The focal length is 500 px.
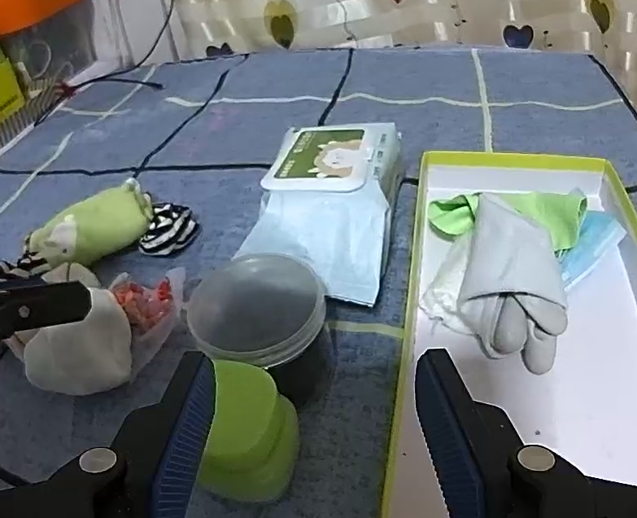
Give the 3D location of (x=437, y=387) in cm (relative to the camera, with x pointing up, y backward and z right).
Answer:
(-2.8, -10.4, 2.6)

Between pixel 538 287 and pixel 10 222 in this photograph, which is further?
pixel 10 222

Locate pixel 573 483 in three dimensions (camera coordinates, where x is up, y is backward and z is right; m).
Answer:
(-0.037, -0.069, 0.042)

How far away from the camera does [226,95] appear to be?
589mm

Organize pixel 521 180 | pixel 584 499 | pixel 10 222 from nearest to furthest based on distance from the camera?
pixel 584 499 < pixel 521 180 < pixel 10 222

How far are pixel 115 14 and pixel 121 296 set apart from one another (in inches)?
29.35

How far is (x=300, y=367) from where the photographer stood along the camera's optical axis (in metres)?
0.242

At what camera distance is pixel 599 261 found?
308mm

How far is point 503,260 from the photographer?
0.791ft

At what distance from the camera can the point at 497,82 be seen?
0.529m

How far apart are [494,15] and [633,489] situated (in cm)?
71.2

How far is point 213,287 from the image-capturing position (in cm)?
26.3

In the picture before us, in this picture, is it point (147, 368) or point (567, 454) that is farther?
point (147, 368)

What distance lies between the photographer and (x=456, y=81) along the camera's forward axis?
54.2 cm

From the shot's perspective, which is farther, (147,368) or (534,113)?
(534,113)

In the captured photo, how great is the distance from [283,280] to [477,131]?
28.1cm

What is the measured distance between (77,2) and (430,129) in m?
0.730

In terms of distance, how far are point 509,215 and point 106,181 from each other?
39.3 centimetres

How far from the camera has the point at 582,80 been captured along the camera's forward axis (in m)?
0.502

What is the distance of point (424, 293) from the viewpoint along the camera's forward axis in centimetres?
29.2

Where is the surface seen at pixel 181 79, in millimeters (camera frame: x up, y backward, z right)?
(255, -663, -196)

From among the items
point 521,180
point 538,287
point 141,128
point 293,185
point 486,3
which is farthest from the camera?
point 486,3

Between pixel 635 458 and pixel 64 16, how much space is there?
100.7 centimetres
